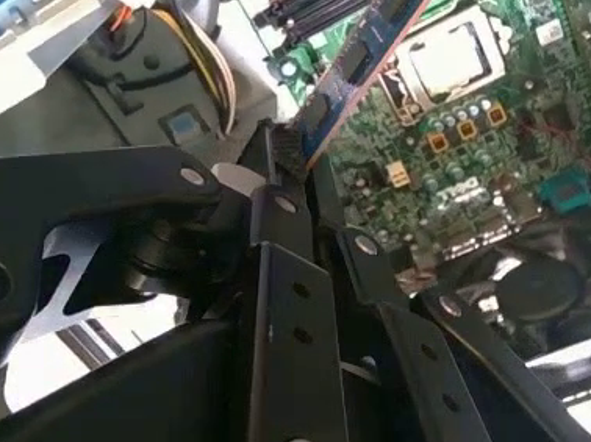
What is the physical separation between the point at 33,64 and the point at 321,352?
0.171 meters

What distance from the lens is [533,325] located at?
305 millimetres

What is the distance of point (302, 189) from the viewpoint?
0.444 feet

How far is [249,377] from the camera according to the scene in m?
0.072

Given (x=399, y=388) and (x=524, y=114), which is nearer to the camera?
(x=399, y=388)

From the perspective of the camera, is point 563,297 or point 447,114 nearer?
point 563,297

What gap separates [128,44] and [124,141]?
2.53 inches

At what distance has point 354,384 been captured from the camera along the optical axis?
89 millimetres

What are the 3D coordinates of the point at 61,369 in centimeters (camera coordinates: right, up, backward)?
(-10.0, -6.3, -26.1)

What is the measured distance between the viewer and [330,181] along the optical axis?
0.473ft

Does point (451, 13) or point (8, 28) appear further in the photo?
point (451, 13)

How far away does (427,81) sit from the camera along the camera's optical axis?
0.356 meters

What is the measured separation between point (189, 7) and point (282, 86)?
0.071 metres

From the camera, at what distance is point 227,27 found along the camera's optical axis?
349 mm

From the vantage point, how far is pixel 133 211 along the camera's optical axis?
96 millimetres

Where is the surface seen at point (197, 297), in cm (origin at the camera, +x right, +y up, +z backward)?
(-1.8, -1.4, -11.1)

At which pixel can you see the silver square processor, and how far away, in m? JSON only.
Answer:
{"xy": [452, 57], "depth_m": 0.348}

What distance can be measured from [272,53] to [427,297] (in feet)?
0.807
